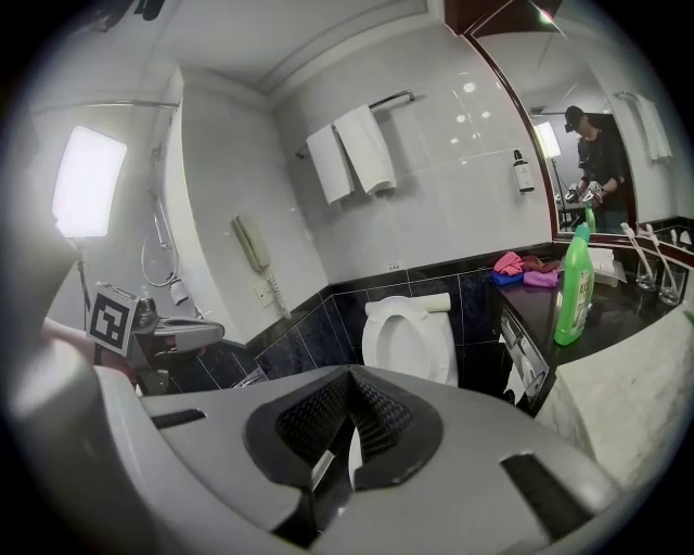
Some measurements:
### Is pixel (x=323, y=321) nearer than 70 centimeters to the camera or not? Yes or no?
No.

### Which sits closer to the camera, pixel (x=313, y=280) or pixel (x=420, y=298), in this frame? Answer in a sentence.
When pixel (x=313, y=280) and pixel (x=420, y=298) are compared by distance to the camera, the closer is pixel (x=420, y=298).

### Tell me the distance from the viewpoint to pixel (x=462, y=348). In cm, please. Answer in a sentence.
The range from the camera to pixel (x=462, y=348) is 75.3 centimeters.

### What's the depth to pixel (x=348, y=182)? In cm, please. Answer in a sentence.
The estimated depth of pixel (x=348, y=182) from the camera is 64.5 centimeters.

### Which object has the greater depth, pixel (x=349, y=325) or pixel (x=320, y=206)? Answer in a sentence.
In terms of distance to the camera, between pixel (x=349, y=325) and pixel (x=320, y=206) the larger belongs to pixel (x=349, y=325).

